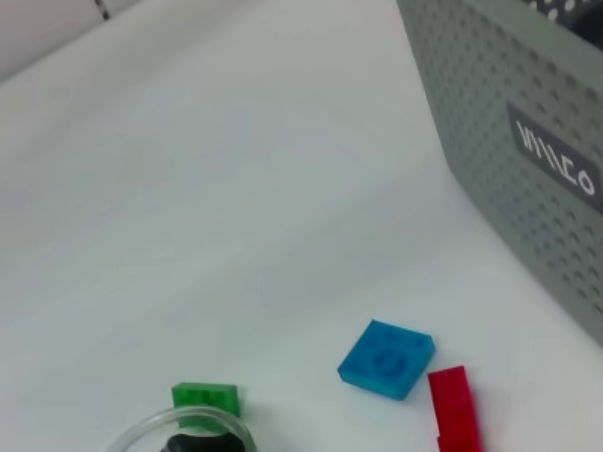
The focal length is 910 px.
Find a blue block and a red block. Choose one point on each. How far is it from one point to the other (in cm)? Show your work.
Blue block: at (391, 356), depth ≈ 40.7 cm
Red block: at (460, 451), depth ≈ 36.5 cm
Offset in the image plane ≈ 4.3 cm
Depth offset = 40.7 - 36.5 = 4.2 cm
Straight-line distance = sqrt(offset in the image plane^2 + depth offset^2) = sqrt(4.3^2 + 4.2^2) = 6.0 cm
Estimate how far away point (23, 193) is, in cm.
64.1
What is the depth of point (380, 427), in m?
0.397
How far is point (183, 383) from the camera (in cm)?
44.7
